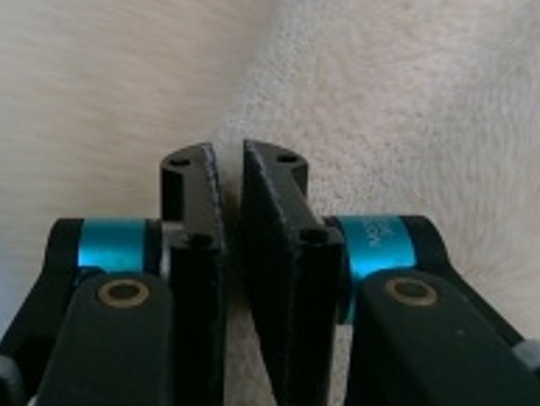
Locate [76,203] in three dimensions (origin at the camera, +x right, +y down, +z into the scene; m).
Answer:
(-0.042, 0.000, 0.129)

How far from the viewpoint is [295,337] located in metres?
0.083

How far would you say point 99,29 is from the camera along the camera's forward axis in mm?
155

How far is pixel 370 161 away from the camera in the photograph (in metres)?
0.139

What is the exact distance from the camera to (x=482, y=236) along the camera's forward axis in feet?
0.445

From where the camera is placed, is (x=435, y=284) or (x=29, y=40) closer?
(x=435, y=284)

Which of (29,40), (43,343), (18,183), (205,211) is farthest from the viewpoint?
(29,40)

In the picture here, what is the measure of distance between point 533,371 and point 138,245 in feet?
0.160

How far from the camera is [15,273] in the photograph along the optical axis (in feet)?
0.384

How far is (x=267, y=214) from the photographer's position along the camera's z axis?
93 mm

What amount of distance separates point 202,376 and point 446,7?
12.0 centimetres

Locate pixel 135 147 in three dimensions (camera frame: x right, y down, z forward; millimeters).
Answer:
(-32, -13, 140)

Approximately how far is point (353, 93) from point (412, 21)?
28 millimetres

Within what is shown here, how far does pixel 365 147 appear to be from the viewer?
14.0cm

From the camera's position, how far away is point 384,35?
152 mm

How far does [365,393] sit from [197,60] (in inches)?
4.22

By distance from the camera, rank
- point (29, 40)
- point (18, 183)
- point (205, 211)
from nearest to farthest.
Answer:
point (205, 211) → point (18, 183) → point (29, 40)

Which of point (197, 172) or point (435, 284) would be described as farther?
point (197, 172)

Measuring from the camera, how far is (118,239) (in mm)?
84

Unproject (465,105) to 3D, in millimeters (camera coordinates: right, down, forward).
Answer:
(45, -23, 150)

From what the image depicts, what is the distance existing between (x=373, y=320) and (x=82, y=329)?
31 mm
